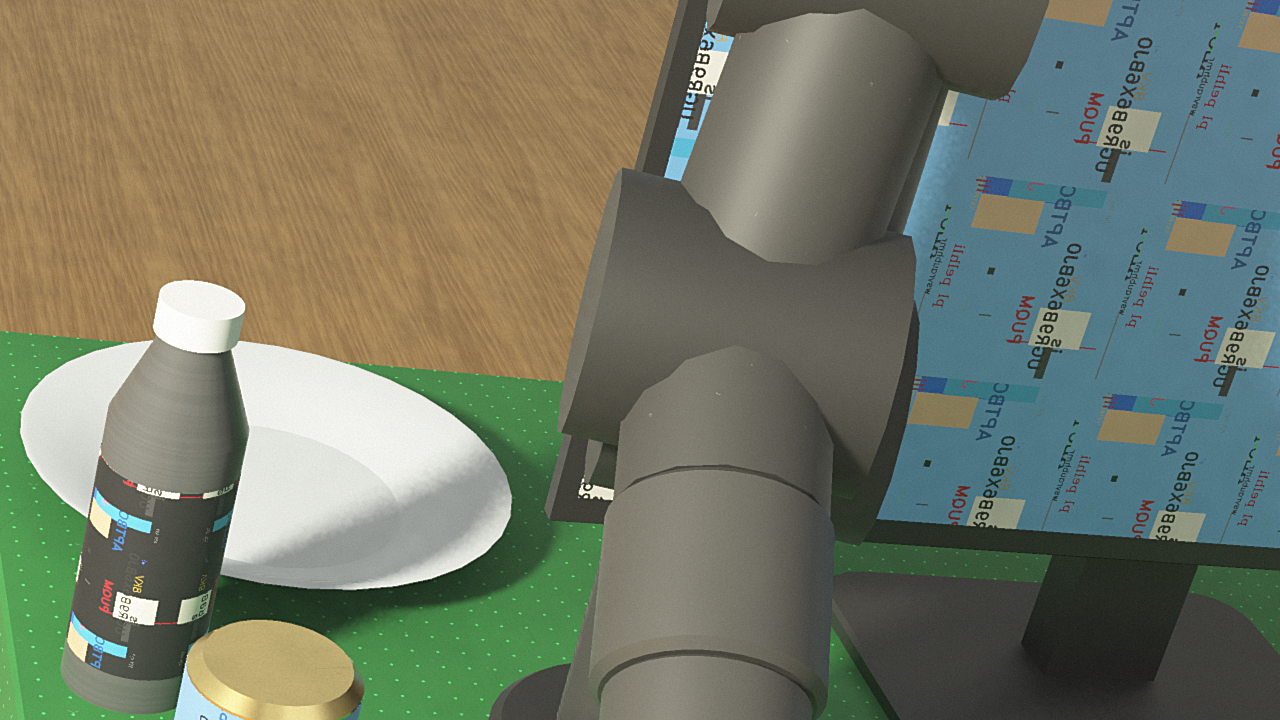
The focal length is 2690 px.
Seen from the camera, pixel (1170, 122) lies at a depth of 103 cm.
The z-distance from the camera to pixel (89, 545) is 97 cm.
In the depth comparison of the plate at (309, 468) and the bottle at (160, 507), the closer one is the bottle.
